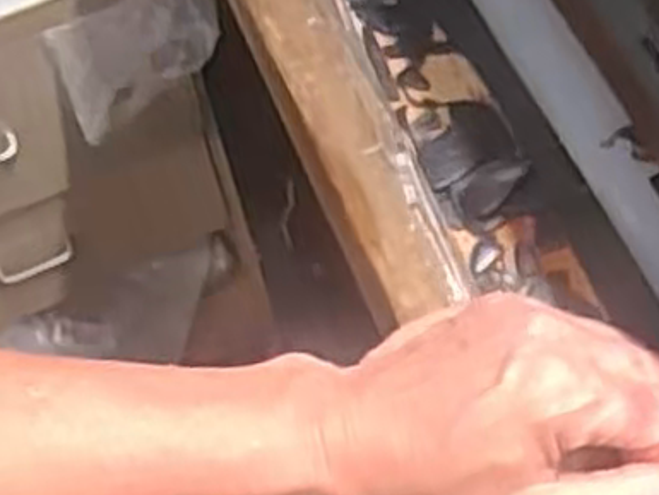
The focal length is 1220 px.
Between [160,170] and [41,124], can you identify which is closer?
[41,124]

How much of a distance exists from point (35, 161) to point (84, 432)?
0.61 meters

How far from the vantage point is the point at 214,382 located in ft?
1.37

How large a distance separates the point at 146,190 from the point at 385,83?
57.2 cm

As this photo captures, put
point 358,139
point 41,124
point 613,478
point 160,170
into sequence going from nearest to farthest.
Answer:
point 613,478
point 358,139
point 41,124
point 160,170

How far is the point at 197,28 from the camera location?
2.904 ft

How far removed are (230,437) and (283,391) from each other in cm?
2.8

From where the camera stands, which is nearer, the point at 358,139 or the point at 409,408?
the point at 409,408

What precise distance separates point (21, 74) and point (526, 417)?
0.61m

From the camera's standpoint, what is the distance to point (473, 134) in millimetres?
521

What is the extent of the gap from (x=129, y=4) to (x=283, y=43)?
0.37m

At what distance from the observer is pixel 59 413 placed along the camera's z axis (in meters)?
0.39

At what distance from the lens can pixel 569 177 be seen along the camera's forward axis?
49.1 cm

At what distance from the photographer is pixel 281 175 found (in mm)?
1517

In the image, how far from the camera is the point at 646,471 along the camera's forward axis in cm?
39.7

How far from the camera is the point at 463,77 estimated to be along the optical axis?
539 mm

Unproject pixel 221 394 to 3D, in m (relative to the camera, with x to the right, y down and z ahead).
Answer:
(-0.035, 0.049, 0.409)

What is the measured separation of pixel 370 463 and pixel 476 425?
0.04 metres

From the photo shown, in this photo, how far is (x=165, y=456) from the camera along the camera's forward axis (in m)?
0.39

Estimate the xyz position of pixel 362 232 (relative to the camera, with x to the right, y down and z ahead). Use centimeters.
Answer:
(1.3, -0.6, 48.2)

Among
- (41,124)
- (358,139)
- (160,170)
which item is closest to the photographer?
(358,139)

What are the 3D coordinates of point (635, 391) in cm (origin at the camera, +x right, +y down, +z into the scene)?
(10.0, 4.7, 38.9)
